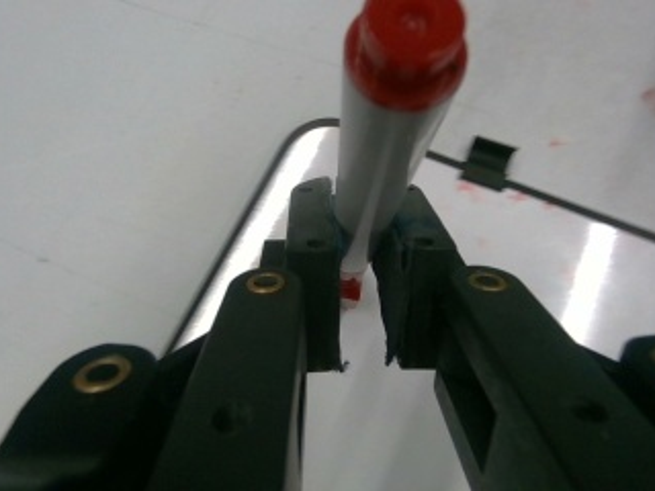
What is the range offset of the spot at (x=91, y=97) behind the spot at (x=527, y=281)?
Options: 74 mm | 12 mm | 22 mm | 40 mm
40 mm

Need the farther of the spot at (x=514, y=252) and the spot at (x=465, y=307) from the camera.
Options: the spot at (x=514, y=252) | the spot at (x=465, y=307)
the spot at (x=514, y=252)

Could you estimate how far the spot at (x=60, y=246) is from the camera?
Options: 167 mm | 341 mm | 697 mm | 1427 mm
167 mm

